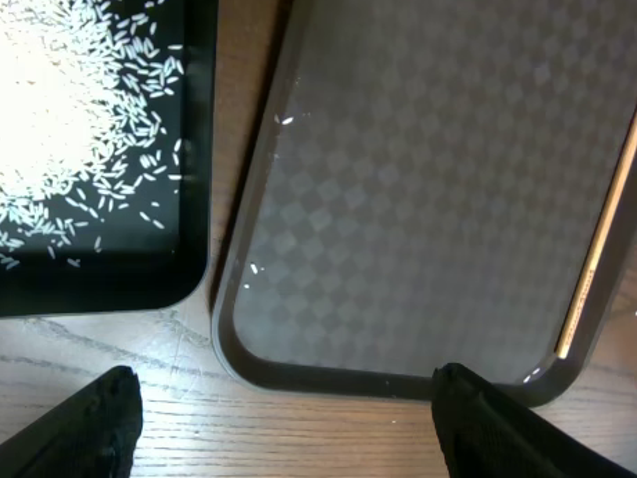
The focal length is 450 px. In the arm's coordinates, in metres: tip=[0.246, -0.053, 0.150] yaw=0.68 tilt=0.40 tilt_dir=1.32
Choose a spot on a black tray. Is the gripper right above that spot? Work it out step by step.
Black tray: pixel (392, 279)
Going straight down, the gripper lands at: (188, 235)
Error right in the picture ~ 0.130 m
Error up in the picture ~ -0.041 m
Picture right, in the arm's axes = (cos(yaw), sin(yaw)) = (cos(0.68), sin(0.68)) = (0.778, 0.629)
Picture up, in the arm's axes = (-sin(yaw), cos(yaw)) = (-0.629, 0.778)
Move = error right * picture right + error up * picture up = 0.130 * (0.778, 0.629) + (-0.041) * (-0.629, 0.778) = (0.127, 0.050) m
New position = tip + move = (0.246, -0.053) + (0.127, 0.050) = (0.373, -0.003) m
Length of the move = sqrt(0.127**2 + 0.050**2) = 0.136 m
Lined up (within 0.02 m)? 0.136 >= 0.02, so no
